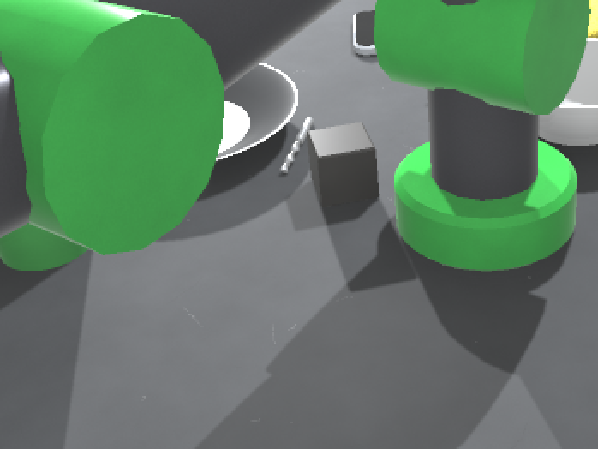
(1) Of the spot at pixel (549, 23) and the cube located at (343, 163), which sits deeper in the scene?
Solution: The cube located at (343, 163), I'd say.
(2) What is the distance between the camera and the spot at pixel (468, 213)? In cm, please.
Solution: That's 53.1 cm.
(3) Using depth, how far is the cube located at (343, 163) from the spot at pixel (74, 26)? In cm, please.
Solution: 31.4 cm or so.
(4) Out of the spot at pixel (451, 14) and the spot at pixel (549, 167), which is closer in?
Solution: I'd say the spot at pixel (451, 14).
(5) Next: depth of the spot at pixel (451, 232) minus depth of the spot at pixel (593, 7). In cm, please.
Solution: I'd say -19.6 cm.
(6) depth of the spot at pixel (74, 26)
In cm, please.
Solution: Roughly 30.0 cm.
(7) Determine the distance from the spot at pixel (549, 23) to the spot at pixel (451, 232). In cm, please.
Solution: Approximately 12.3 cm.
